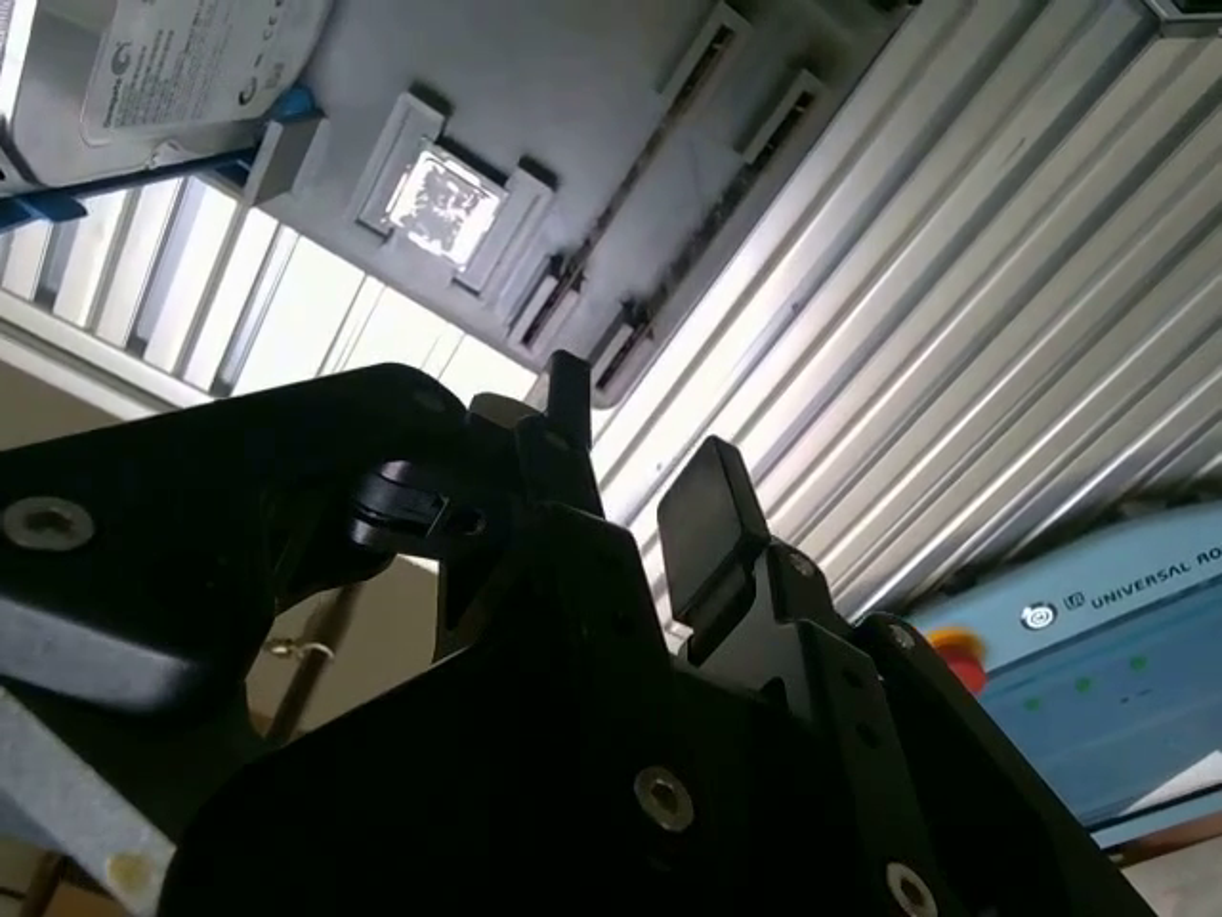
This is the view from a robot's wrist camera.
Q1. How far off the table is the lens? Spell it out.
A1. thirty-two centimetres

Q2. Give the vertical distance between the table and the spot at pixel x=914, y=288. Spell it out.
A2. zero centimetres

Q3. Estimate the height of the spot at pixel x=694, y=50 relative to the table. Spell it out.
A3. two centimetres

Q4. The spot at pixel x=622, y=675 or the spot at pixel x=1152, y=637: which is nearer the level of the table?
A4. the spot at pixel x=1152, y=637

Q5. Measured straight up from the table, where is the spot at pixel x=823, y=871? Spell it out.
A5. twenty-eight centimetres

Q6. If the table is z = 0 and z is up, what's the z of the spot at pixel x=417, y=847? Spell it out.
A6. twenty-eight centimetres

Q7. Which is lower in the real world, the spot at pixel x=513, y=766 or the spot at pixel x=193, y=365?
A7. the spot at pixel x=193, y=365

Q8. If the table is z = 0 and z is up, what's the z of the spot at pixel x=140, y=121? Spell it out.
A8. eleven centimetres

